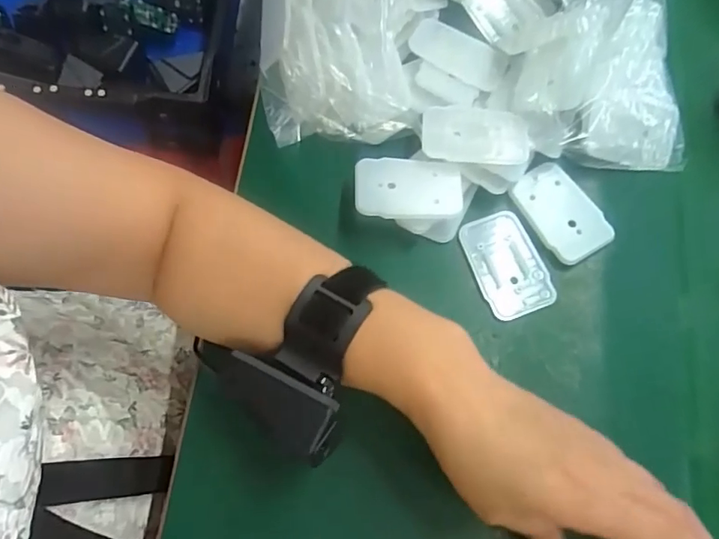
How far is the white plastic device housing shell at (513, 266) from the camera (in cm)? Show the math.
Edge pixels: (487, 216), (527, 315)
Real size ≈ 7.0 cm
Apparent size = √((527 − 487)² + (315 − 216)²) = 107 px
Focal length ≈ 510 px
Depth = focal length × real size / apparent size = 510 × 7.0 / 107 = 33.4 cm
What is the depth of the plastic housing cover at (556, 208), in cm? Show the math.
Edge pixels: (530, 169), (591, 256)
Real size ≈ 7.0 cm
Apparent size = √((591 − 530)² + (256 − 169)²) = 106 px
Depth = focal length × real size / apparent size = 510 × 7.0 / 106 = 33.7 cm
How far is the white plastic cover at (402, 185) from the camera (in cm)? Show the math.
Edge pixels: (354, 190), (462, 191)
Real size ≈ 6.9 cm
Apparent size = √((462 − 354)² + (191 − 190)²) = 108 px
Depth = focal length × real size / apparent size = 510 × 6.9 / 108 = 32.6 cm
